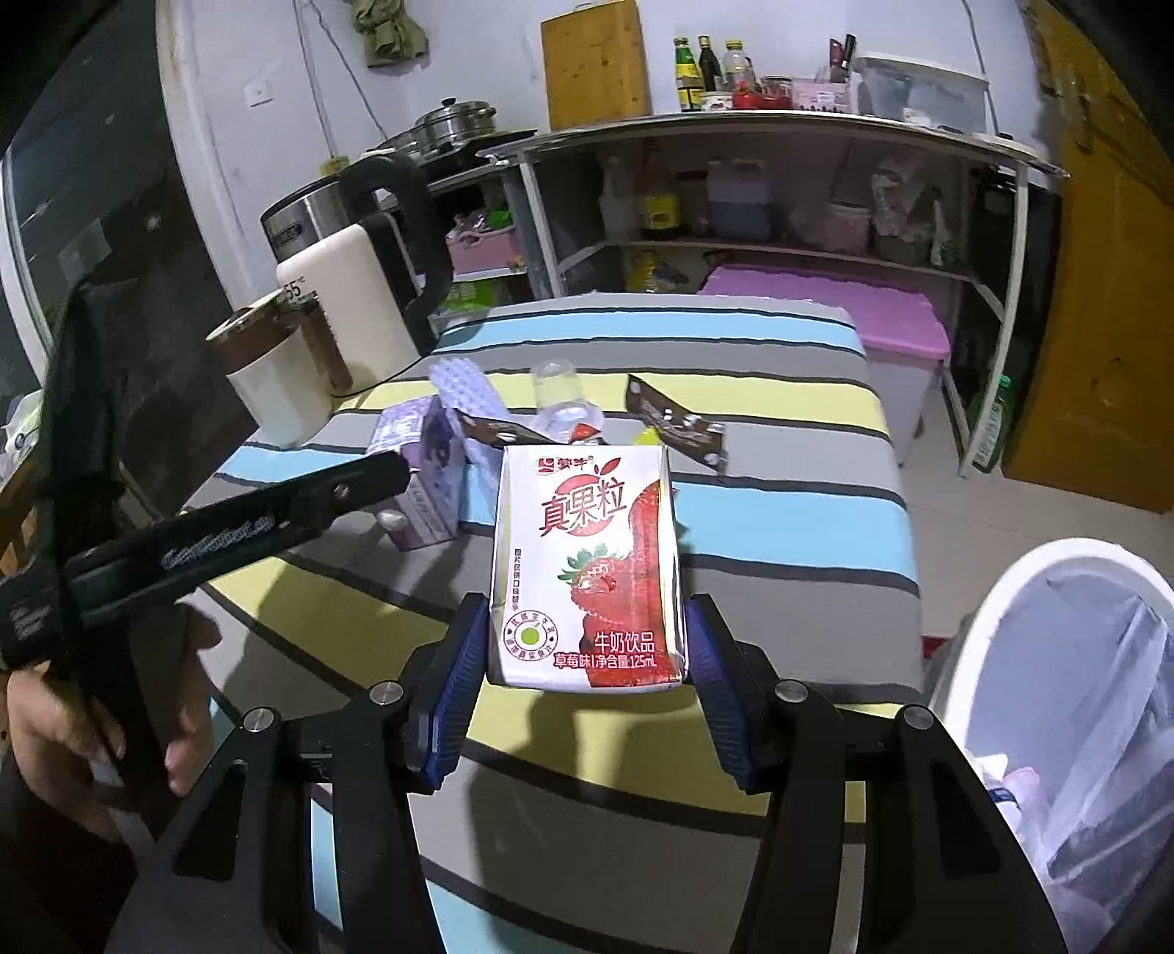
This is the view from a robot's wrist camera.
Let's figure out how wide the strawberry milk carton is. 5 cm
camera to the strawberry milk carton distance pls 12 cm
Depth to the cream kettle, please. 33 cm
